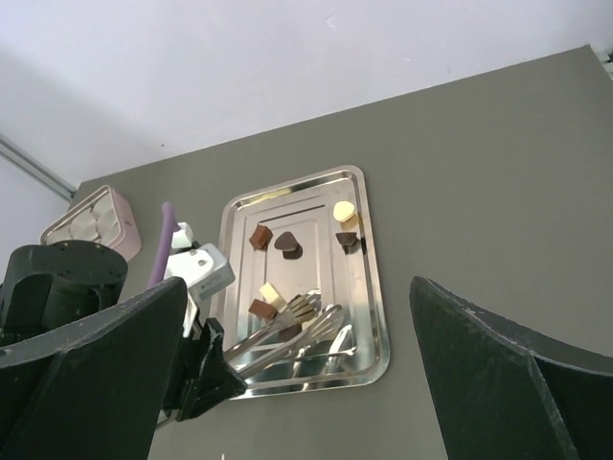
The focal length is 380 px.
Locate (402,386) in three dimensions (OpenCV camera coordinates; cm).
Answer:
(10.9, 17.3, 42.1)

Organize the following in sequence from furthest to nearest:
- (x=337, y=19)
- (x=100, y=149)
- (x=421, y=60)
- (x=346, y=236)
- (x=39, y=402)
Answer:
(x=100, y=149) > (x=421, y=60) > (x=337, y=19) > (x=346, y=236) > (x=39, y=402)

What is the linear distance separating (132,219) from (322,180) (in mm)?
408

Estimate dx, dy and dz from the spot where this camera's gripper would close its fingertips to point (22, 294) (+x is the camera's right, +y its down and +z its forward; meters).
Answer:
(-0.178, 0.019, 0.088)

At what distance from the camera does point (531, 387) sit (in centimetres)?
7.1

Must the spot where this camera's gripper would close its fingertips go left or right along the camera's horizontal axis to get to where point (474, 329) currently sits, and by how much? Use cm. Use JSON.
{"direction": "right", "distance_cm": 4.6}

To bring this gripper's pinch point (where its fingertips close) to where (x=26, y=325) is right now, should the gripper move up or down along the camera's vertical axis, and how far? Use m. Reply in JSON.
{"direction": "down", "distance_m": 0.040}

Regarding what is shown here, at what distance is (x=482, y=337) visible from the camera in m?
0.090

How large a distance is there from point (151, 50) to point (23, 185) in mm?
502

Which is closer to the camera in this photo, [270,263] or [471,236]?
[471,236]

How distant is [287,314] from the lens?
0.503m

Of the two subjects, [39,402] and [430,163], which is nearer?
[39,402]

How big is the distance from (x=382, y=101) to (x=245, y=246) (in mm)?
366

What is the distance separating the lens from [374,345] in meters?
0.456

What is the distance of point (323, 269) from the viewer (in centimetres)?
54.4

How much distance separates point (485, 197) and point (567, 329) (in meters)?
0.193

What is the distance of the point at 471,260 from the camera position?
46.9 centimetres

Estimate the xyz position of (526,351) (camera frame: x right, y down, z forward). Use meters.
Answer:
(0.046, 0.024, 0.077)

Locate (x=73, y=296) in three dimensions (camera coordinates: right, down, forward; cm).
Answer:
(-15.5, 4.2, 24.7)

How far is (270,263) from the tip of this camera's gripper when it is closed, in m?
0.442

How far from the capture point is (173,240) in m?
0.334

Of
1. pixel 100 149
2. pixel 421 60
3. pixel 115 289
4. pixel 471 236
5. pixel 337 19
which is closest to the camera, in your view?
pixel 115 289

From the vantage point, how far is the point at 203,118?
75.9 centimetres

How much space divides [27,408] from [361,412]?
41.4 centimetres

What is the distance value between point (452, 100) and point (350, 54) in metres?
0.189

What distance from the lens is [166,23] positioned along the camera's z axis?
1.970 feet

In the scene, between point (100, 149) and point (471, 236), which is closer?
point (471, 236)
